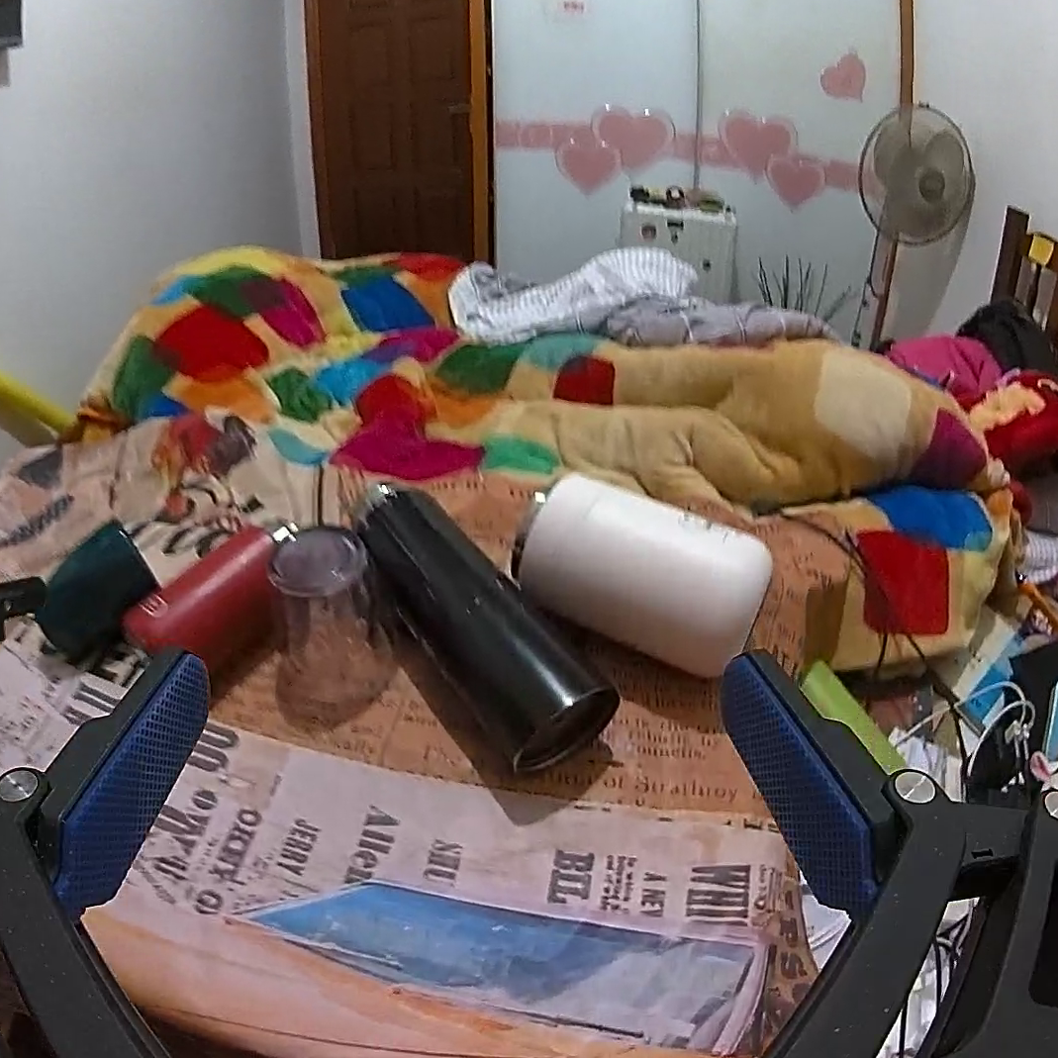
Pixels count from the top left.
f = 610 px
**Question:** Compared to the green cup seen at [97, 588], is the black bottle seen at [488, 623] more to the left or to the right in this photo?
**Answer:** Right

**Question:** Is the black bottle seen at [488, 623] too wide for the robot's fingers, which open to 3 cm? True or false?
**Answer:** True

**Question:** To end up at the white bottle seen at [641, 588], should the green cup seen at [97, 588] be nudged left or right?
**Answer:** Right

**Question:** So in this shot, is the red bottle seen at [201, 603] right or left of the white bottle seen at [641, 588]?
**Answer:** Left

